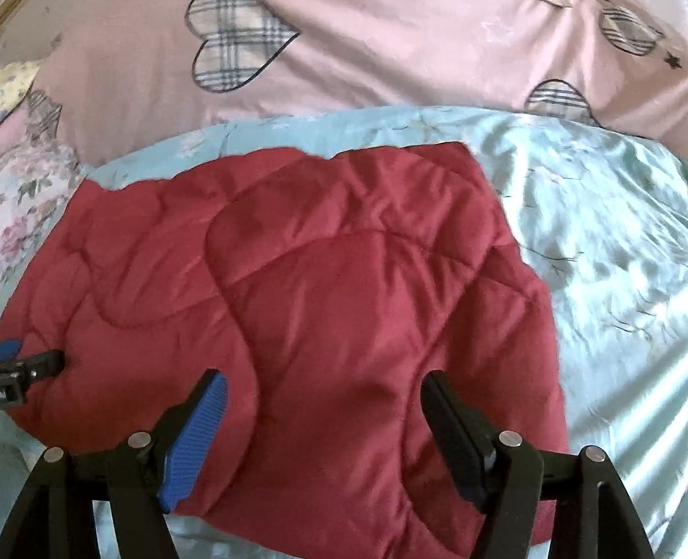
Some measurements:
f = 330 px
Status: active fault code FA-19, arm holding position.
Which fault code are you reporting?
FA-19

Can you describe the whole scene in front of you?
A padded, dark red quilted cloth is spread over a light blue sheet with a faint floral pattern. Behind it is pink fabric decorated with plaid hearts and small stars. Black gripper parts, some with blue pads, reach in from the bottom and left edges.

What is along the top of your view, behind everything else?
Pink fabric with plaid hearts

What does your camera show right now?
A dark red quilted piece of fabric lies spread out on a light blue patterned sheet, with black gripper parts at the edges of the view.

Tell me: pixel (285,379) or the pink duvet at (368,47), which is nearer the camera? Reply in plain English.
Measured from the camera, the closer of pixel (285,379) and the pink duvet at (368,47) is pixel (285,379).

